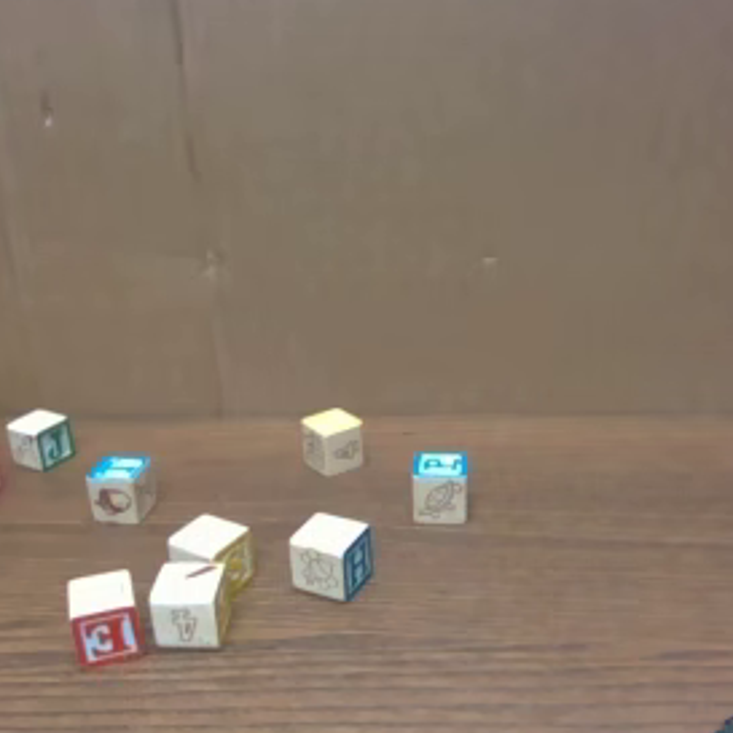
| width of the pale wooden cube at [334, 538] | 41 mm |
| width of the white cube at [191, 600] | 37 mm |
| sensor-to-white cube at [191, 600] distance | 395 mm |
